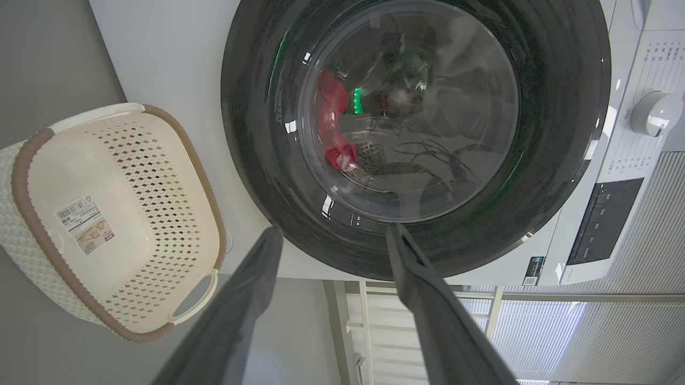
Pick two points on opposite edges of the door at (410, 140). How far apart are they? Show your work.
Physical span ≈ 43.4 cm
Opposite edges: (227, 140), (590, 140)
Apparent span = 590 - 227 = 363 px
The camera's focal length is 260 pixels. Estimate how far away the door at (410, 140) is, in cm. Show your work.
Distance = focal length · physical span / apparent span = 260 · 43.4 / 363 = 31.1 cm
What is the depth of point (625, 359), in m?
1.451
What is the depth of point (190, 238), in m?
0.449
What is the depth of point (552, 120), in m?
0.289
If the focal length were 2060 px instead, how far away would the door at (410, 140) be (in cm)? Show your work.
Distance = focal length · physical span / apparent span = 2060 · 43.4 / 363 = 246.3 cm
